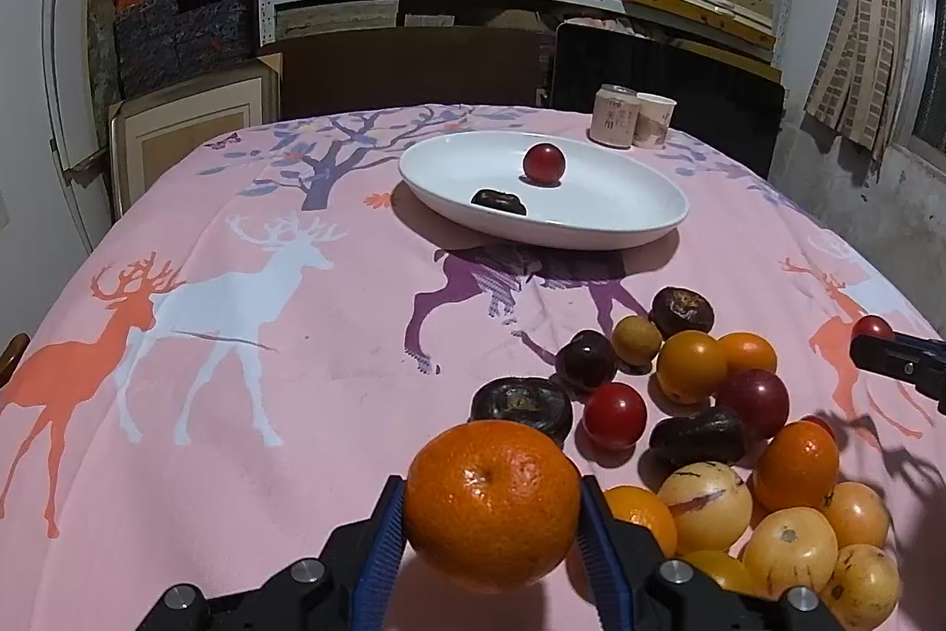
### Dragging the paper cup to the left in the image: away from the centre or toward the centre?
Toward the centre.

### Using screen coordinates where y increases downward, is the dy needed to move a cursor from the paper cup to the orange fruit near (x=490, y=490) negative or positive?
Positive.

